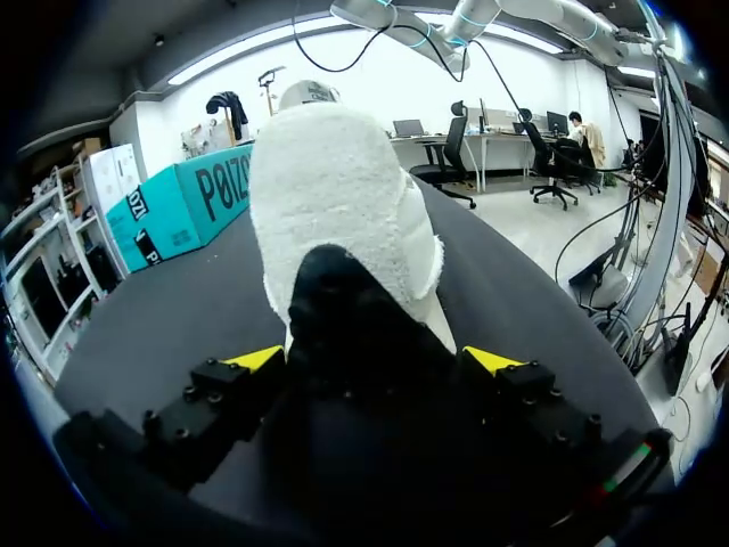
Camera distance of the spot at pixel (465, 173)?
82.0 in
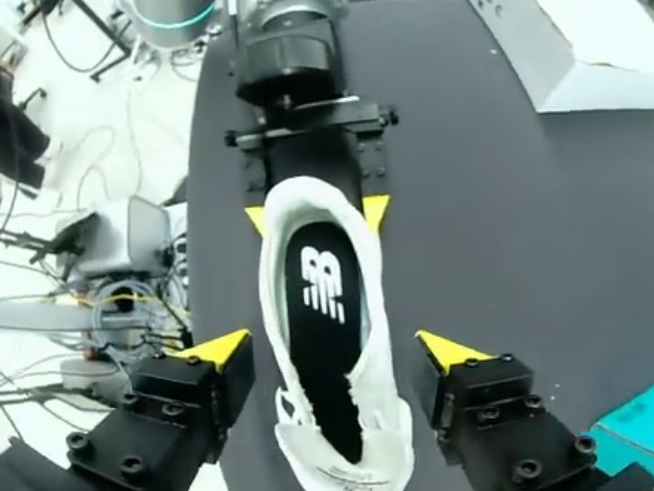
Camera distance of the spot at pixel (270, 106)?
8.1 in
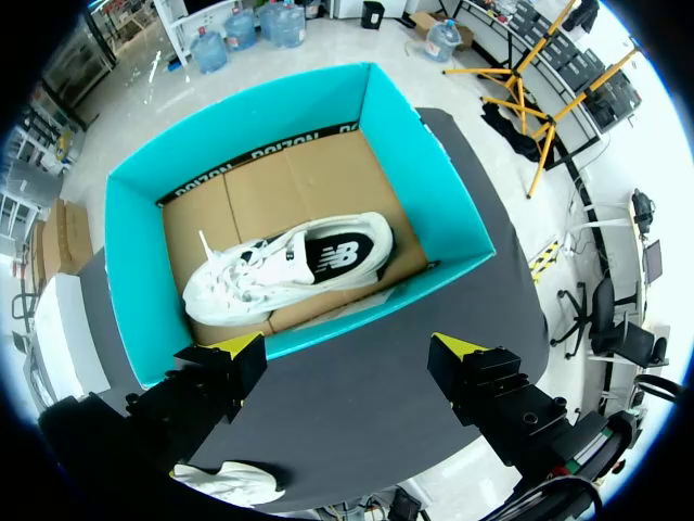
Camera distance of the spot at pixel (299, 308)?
12.4 in
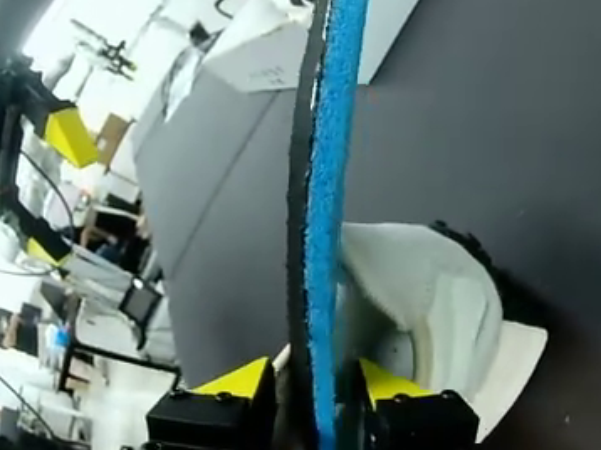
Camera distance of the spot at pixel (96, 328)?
81.7 in
